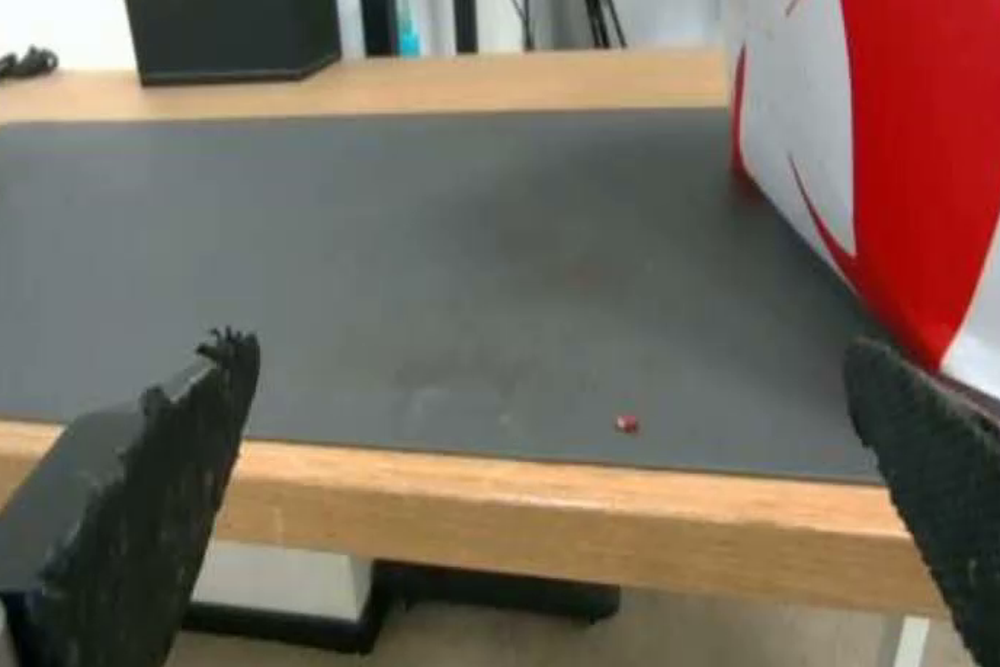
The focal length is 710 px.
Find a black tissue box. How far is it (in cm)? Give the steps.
Pixel: (250, 18)
Opposite edges: (131, 30), (335, 12)
Size in the image = sqrt((335 - 131)**2 + (30 - 12)**2) = 205 px
True size ~ 22.7 cm
Distance = focal length * true size / size in the image = 710 * 22.7 / 205 = 78.6 cm
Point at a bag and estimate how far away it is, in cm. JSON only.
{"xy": [958, 10], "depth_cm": 19.4}
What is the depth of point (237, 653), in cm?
126.0
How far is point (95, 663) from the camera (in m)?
0.079
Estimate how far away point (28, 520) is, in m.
0.080
